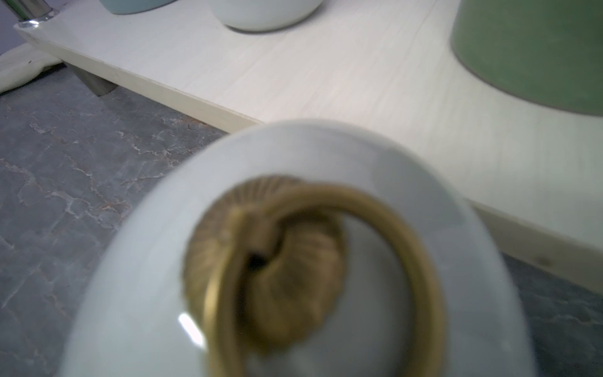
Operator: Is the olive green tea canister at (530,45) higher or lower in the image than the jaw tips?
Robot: The olive green tea canister at (530,45) is higher in the image.
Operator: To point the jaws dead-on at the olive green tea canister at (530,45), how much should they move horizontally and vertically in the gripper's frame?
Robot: Shift 2.7 inches right and 3.7 inches up.
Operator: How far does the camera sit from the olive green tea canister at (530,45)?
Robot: The olive green tea canister at (530,45) sits about 2.5 inches away.
